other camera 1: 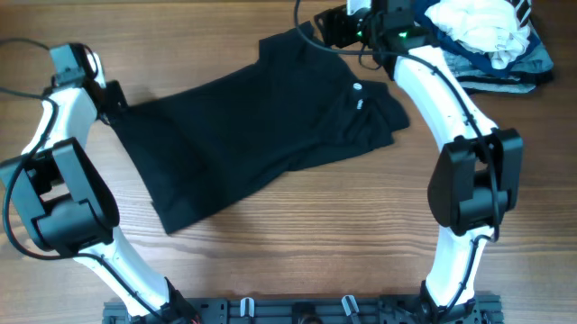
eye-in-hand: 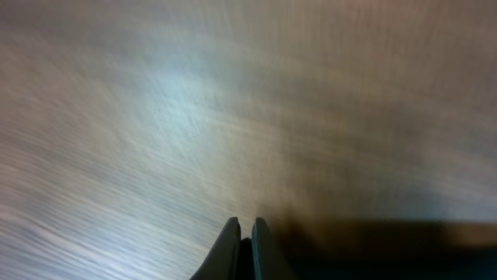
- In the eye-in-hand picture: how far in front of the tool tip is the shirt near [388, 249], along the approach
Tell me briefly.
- Something like 2.1 centimeters.
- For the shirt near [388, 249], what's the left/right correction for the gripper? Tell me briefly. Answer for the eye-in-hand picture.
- Maybe 7.3 centimeters right.
